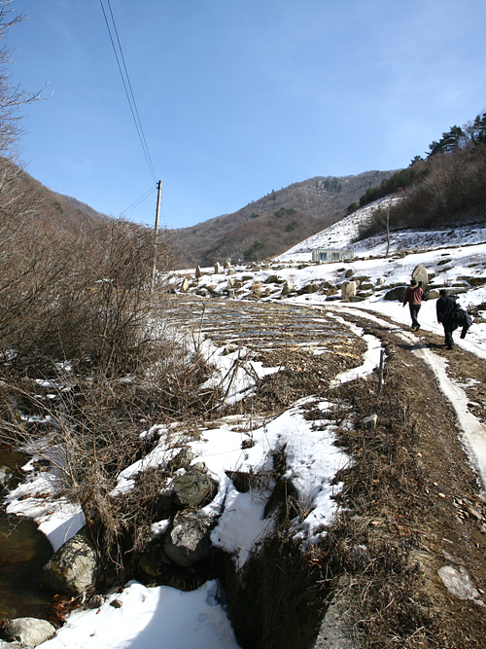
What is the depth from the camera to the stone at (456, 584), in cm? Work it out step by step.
Edge pixels: (447, 565), (468, 599)
Physical size across the line of sight ≈ 31.3 cm
Apparent size = √((468 - 447)² + (599 - 565)²) = 40 px
Focal length ≈ 450 px
Distance from the camera = focal length · physical size / apparent size = 450 · 31.3 / 40 = 352.1 cm
